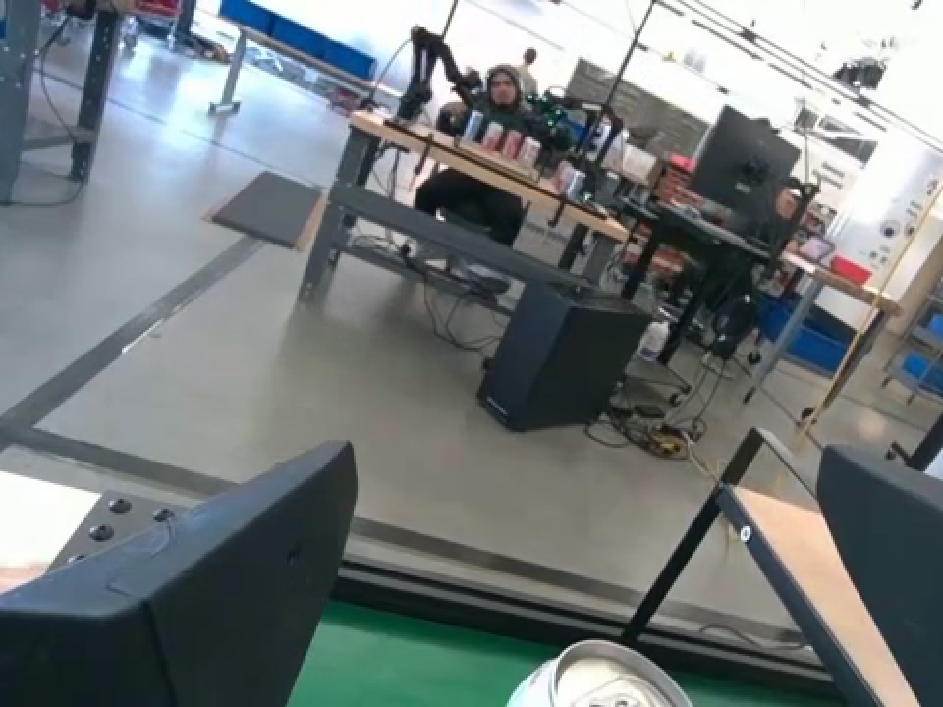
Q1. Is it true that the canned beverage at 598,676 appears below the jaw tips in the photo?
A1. Yes

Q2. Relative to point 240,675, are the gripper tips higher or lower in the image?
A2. Higher

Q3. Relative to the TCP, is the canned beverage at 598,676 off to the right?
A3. Yes

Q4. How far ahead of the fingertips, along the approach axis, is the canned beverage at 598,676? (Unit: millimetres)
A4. 181 millimetres

